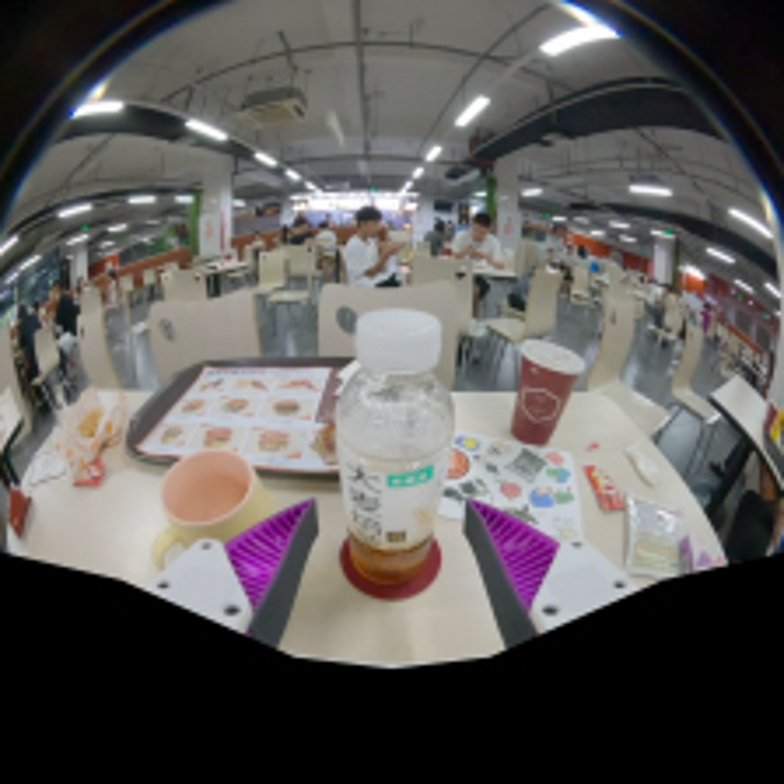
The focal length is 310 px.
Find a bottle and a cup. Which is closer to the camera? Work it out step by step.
Bottle: pixel (397, 421), depth ≈ 14.1 cm
Cup: pixel (547, 372), depth ≈ 32.7 cm
Depths: 14.1 < 32.7
Answer: bottle
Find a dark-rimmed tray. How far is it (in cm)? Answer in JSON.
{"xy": [148, 418], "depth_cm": 36.8}
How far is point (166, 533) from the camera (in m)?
0.16
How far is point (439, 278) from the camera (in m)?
1.64
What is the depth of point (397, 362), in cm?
13.3
